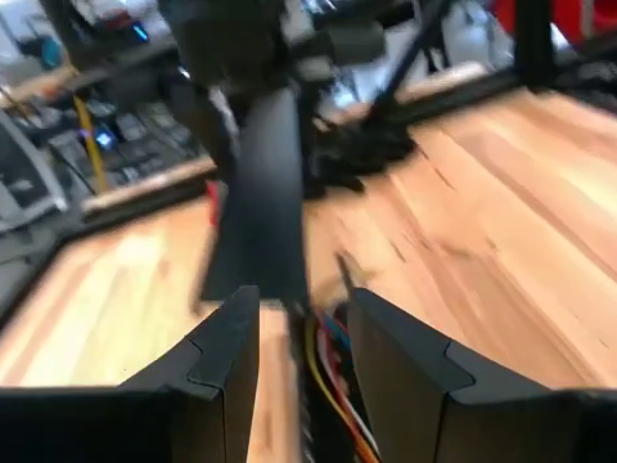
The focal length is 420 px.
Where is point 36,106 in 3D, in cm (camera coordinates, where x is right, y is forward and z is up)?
(-154.7, 223.2, 71.4)

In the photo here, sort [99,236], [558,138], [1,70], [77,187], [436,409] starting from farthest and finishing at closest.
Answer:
[1,70] > [77,187] > [99,236] > [558,138] > [436,409]

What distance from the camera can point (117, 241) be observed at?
587 millimetres

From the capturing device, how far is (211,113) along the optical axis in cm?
28.0

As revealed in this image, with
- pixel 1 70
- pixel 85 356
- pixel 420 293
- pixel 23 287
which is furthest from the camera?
pixel 1 70

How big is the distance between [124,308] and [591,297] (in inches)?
16.41

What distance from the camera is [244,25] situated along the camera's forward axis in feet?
0.722

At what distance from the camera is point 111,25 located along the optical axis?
0.822 meters

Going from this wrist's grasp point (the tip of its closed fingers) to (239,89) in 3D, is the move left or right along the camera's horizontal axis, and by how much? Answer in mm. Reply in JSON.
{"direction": "left", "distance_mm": 47}

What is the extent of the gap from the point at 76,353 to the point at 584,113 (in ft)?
1.945

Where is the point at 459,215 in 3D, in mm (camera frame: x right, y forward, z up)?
(138, 397, 15)

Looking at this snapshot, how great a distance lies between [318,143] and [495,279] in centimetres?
30.9

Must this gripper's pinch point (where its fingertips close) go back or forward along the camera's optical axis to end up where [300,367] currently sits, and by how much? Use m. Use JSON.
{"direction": "forward", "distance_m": 0.194}

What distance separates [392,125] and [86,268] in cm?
45.5

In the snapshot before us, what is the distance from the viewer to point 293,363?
309 mm

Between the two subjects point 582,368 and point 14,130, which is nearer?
point 582,368

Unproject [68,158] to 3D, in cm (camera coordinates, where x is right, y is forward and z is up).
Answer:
(-138.1, 228.0, 41.9)

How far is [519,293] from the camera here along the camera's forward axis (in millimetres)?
303

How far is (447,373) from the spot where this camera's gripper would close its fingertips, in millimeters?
49

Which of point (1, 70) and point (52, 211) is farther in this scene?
point (1, 70)

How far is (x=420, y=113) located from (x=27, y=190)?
2158mm

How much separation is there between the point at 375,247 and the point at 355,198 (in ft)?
0.319

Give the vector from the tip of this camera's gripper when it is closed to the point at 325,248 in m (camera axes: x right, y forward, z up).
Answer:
(0.016, 0.310, 0.003)

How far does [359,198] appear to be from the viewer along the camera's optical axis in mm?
476

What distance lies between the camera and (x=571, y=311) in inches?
11.01

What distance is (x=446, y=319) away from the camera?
11.94 inches
